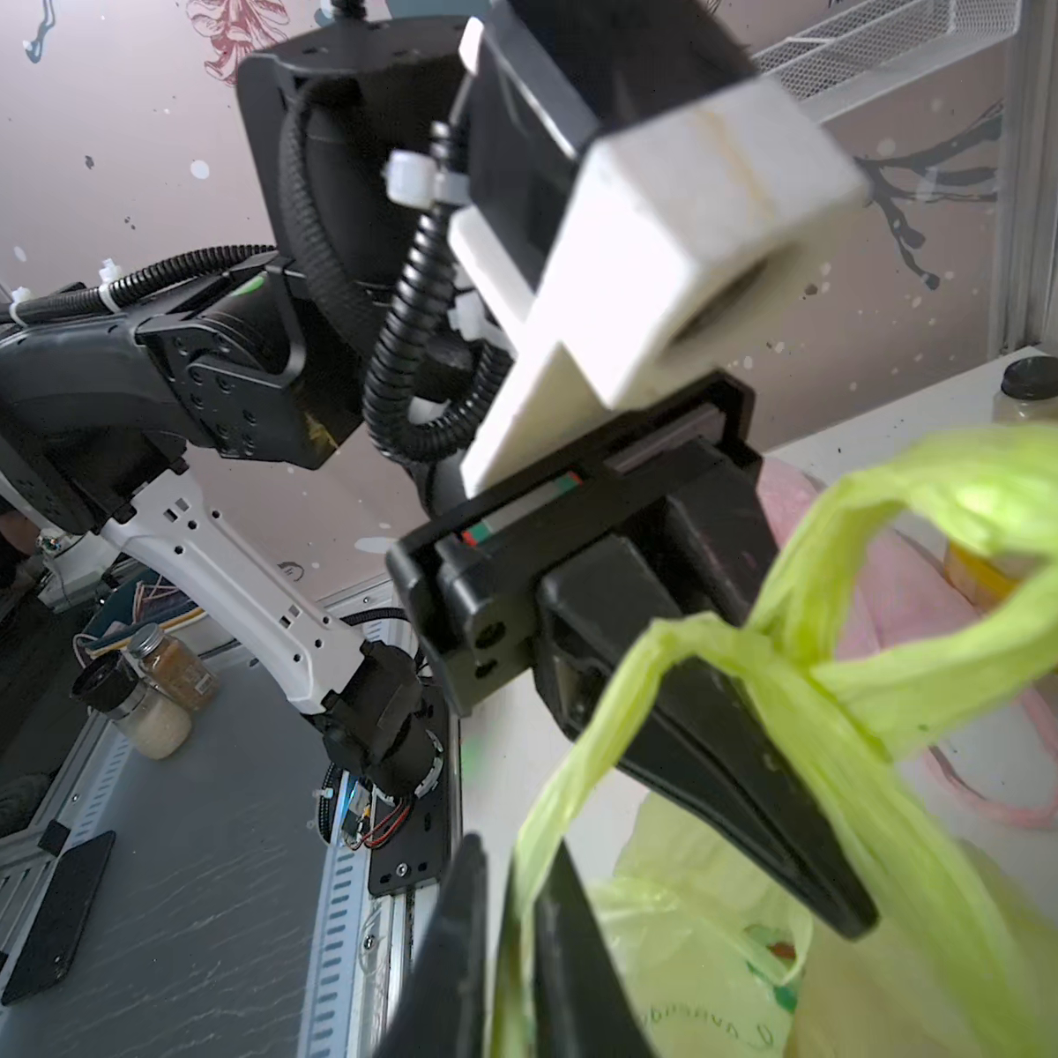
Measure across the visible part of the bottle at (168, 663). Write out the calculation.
True span ≈ 12.3 cm
Edges: (135, 633), (209, 701)
Span in the image = √((209 - 135)² + (701 - 633)²) = 100 px
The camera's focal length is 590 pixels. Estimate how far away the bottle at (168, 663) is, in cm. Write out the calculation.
Depth = focal length · true span / span in the image = 590 · 12.3 / 100 = 72.6 cm
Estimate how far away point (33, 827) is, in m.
0.70
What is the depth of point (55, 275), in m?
0.60
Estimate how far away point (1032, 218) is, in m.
0.63
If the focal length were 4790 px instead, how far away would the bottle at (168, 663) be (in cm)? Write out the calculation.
Depth = focal length · true span / span in the image = 4790 · 12.3 / 100 = 589.2 cm
